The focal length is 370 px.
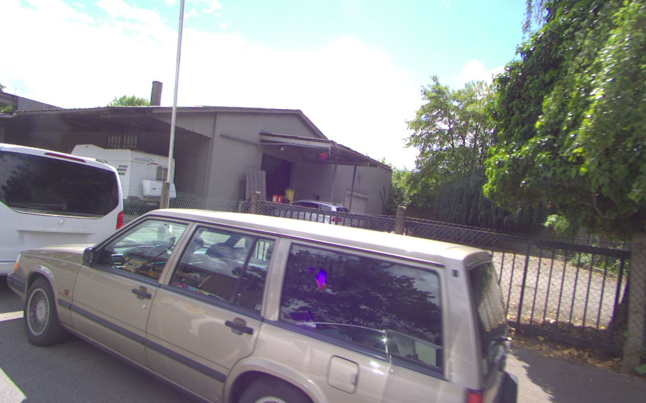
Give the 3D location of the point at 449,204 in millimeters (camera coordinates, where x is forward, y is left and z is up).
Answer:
(29360, -9883, -243)

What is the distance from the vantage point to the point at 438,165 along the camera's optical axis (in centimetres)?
3303

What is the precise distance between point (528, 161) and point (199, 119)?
14745mm

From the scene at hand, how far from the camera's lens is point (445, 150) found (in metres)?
33.6

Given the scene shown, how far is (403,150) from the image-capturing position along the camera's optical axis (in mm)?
37969

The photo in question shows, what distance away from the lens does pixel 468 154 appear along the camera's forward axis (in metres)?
30.9

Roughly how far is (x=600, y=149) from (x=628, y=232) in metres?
2.65

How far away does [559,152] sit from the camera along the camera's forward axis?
4270mm

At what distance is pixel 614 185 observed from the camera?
3.87m

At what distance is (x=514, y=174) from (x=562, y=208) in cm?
103

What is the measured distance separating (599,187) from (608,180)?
0.33 ft

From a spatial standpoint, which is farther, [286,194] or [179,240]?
[286,194]

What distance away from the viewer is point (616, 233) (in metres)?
5.02

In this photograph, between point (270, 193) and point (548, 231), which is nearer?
point (270, 193)

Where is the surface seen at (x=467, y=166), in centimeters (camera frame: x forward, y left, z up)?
(3269, -1252, 294)

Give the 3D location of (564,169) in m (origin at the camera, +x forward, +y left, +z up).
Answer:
(4.10, -2.62, 0.33)

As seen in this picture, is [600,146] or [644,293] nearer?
[600,146]

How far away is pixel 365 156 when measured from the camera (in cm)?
2043

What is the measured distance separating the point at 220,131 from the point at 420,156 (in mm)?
23226

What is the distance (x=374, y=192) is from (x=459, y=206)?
7722 mm

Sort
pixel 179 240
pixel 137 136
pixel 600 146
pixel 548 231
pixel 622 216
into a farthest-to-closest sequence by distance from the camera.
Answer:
pixel 548 231 > pixel 137 136 > pixel 622 216 > pixel 600 146 > pixel 179 240

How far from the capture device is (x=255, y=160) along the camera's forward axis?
19.8 m

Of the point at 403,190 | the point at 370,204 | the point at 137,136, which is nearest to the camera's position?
the point at 137,136
